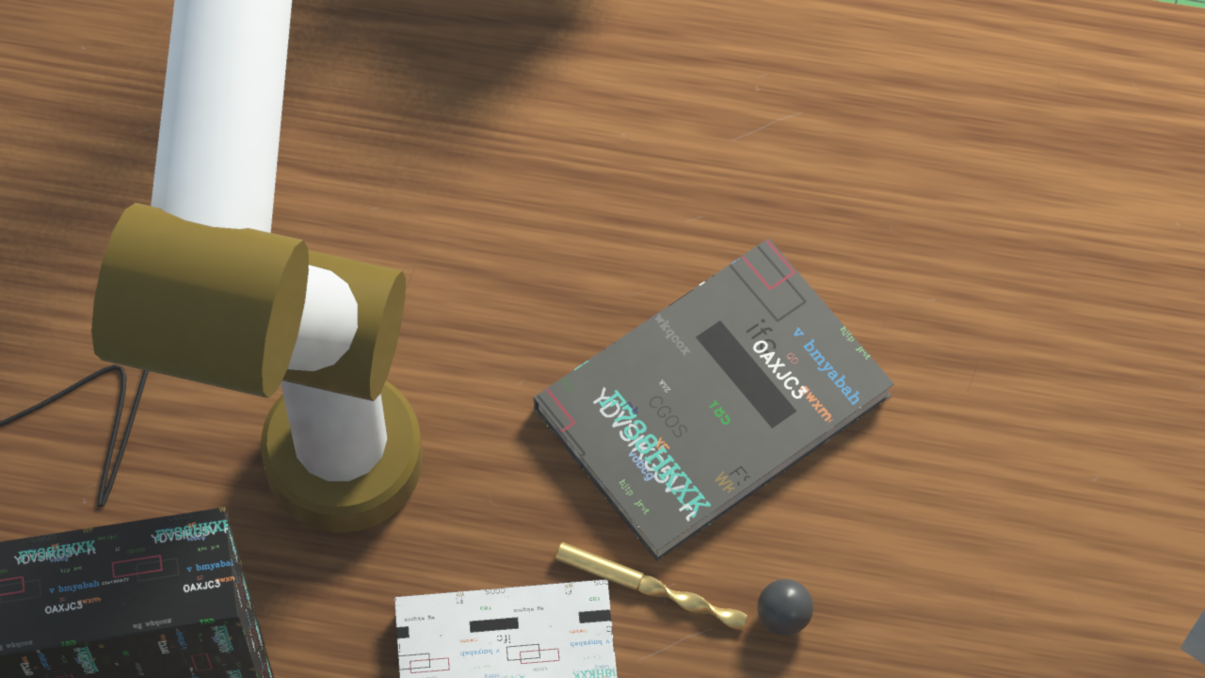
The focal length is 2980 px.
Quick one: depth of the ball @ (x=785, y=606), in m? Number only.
1.70
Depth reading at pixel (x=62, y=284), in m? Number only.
1.82
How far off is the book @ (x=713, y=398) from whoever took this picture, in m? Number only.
1.77
